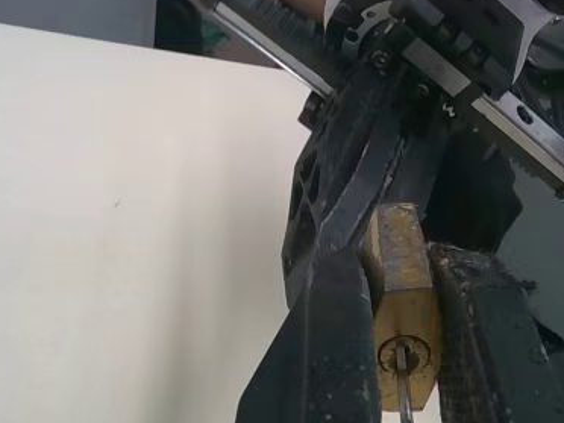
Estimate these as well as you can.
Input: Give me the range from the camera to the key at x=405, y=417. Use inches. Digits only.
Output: 3.3
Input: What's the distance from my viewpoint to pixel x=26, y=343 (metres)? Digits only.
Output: 0.283
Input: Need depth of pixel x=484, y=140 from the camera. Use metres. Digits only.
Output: 0.157
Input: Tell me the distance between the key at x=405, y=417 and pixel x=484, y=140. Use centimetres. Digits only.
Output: 9.5
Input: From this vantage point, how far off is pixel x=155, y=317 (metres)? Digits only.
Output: 0.307
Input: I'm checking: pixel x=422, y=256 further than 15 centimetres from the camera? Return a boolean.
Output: false
